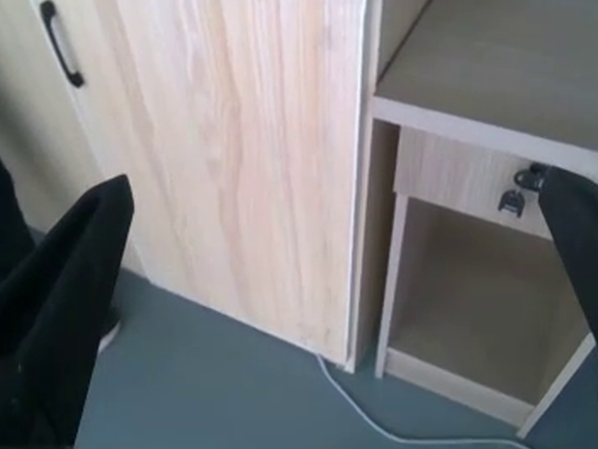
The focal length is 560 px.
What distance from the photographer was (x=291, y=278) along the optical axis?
803mm

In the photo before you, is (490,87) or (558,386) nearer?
(490,87)

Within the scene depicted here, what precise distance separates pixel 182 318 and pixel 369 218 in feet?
1.779

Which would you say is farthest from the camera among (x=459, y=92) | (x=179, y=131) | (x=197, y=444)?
(x=197, y=444)

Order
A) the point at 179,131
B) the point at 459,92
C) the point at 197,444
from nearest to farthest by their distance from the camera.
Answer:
1. the point at 459,92
2. the point at 179,131
3. the point at 197,444

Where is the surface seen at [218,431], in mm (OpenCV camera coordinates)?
(-138, 353, 954)

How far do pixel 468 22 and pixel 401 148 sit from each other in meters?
0.159

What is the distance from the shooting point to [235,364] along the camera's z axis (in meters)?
1.016

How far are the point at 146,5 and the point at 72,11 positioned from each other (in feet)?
0.366

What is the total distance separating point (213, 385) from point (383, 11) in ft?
2.414

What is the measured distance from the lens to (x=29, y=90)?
29.34 inches

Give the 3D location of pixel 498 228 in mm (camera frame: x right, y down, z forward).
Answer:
(367, 8, 1038)

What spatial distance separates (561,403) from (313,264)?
52.3 cm

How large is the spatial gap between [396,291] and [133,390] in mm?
524

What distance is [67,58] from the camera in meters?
0.662

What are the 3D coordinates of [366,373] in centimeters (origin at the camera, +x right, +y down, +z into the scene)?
(11.8, 26.3, 99.4)

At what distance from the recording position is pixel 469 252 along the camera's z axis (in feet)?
3.333

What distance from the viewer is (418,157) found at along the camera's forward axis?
56.4cm

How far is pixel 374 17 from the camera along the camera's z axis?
481mm

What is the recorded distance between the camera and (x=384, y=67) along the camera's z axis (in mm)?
544

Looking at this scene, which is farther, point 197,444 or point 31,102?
point 197,444

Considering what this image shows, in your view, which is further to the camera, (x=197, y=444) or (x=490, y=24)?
(x=197, y=444)

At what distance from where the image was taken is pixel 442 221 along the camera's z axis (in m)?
1.052
